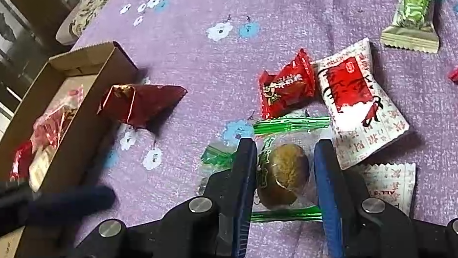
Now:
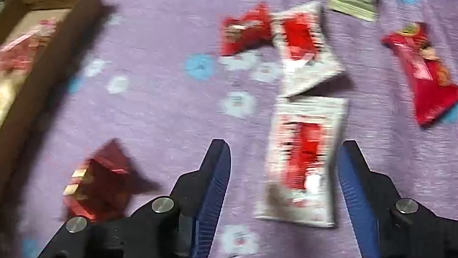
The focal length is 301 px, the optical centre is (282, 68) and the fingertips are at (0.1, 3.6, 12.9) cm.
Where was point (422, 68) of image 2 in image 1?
out of view
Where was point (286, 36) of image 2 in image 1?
[334, 89]
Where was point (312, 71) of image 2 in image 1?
[371, 133]
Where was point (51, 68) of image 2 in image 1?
[84, 142]
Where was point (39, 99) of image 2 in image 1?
[75, 175]
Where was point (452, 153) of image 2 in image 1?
out of view
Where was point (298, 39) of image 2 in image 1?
[349, 93]
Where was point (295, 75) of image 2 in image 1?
[351, 140]
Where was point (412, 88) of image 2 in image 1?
out of view
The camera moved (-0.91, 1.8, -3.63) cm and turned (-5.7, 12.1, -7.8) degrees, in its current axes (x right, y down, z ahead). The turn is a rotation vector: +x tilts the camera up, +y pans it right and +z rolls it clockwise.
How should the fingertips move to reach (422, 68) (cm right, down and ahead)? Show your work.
In image 1: out of view, so can't triangulate
Depth: about 15.8 cm
Right of the camera: about 7.9 cm
Down from the camera: about 0.0 cm
Offset = (right, down, depth) - fingertips = (7.9, 0.0, 15.8) - (0.1, 3.6, 12.9) = (7.8, -3.6, 2.9) cm
Between the fingers? no
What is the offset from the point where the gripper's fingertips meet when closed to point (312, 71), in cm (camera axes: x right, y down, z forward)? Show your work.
In image 1: (371, 133)
Lens distortion: too large to triangulate
Depth: about 17.5 cm
Right of the camera = (x - centre x) * depth / focal length = (312 - 282) * 17.5 / 301 = 1.7 cm
Down from the camera = (y - centre y) * depth / focal length = (71 - 68) * 17.5 / 301 = 0.2 cm
Offset = (right, down, depth) - fingertips = (1.7, 0.2, 17.5) - (0.1, 3.6, 12.9) = (1.6, -3.4, 4.6) cm
Between the fingers? no
